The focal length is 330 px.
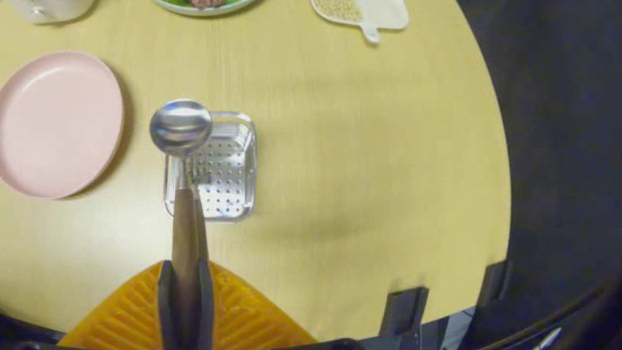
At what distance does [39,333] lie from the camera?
0.262 metres

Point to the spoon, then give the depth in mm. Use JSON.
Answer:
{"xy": [181, 126], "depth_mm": 211}

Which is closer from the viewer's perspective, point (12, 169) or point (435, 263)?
point (12, 169)

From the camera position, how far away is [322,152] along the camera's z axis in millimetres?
390

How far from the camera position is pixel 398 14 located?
17.07 inches

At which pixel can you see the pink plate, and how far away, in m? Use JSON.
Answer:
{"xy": [55, 122], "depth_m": 0.308}

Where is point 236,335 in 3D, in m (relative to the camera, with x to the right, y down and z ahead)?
(-0.018, 0.058, 0.089)

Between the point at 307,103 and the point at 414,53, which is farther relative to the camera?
the point at 414,53

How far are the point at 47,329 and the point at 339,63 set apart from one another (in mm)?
560

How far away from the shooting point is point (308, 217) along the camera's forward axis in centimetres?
37.4

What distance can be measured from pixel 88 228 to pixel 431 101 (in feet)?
1.597

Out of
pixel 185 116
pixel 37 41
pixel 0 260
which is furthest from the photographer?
pixel 37 41

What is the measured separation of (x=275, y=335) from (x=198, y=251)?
0.218 feet

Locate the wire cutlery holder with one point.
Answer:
[214, 166]

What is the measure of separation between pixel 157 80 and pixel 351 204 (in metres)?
0.296

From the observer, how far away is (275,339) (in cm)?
8.9

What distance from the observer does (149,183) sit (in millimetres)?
337

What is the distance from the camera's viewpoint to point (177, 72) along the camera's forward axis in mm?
363

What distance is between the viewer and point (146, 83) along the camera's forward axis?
35.2 cm

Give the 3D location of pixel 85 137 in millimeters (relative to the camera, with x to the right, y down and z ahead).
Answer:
(-265, -47, 317)
